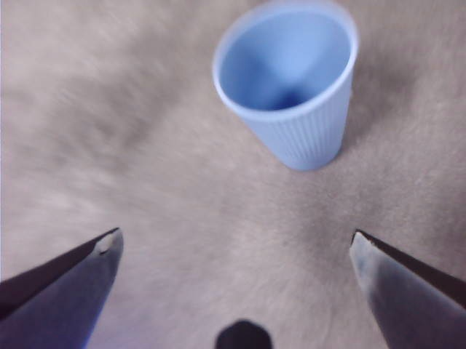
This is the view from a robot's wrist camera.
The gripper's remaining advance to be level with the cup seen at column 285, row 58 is 12.7 cm.
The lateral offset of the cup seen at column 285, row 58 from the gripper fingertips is 3.3 cm right.
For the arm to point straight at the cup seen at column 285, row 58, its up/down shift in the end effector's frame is 6.4 cm up.
